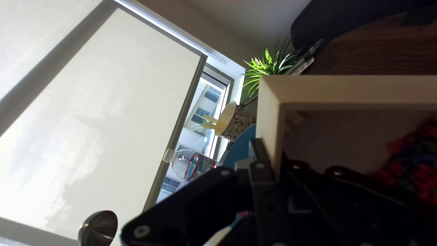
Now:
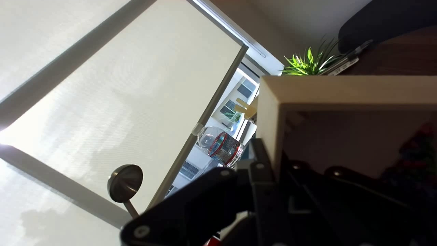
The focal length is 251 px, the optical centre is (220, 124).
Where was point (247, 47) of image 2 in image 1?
[206, 56]
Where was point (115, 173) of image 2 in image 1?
[86, 224]
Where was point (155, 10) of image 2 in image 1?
[105, 32]
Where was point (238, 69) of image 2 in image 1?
[201, 78]
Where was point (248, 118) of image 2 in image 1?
[219, 134]
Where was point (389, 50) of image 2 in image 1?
[340, 48]
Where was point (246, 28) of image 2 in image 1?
[202, 38]
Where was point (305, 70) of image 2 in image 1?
[266, 70]
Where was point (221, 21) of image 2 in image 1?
[176, 34]
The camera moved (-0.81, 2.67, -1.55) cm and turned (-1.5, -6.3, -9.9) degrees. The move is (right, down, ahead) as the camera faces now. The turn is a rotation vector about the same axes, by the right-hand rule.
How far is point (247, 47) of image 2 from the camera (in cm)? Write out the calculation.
Same point in image 1: (206, 56)
Lens distortion: small
Without the rotation = (206, 56) rotated by (1.5, 6.3, 9.9) degrees = (246, 50)
Shift in y = 50 - 47 = 3 px, too small to triangulate
Depth by eye ~ 197.1 cm
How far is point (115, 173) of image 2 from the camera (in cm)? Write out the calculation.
Same point in image 1: (86, 224)
Lens distortion: small
Without the rotation = (86, 224) rotated by (1.5, 6.3, 9.9) degrees = (107, 191)
Shift in y = 191 - 173 = 18 px
Pixels from centre = 191 - 124 = 67 px
Depth = (focal length * move down - pixels from centre * move ahead) / shift = (251 * 2.67 - 67 * (-1.55)) / 18 = (670.17 - (-103.85)) / 18 = 774.02 / 18 = 43.0 cm
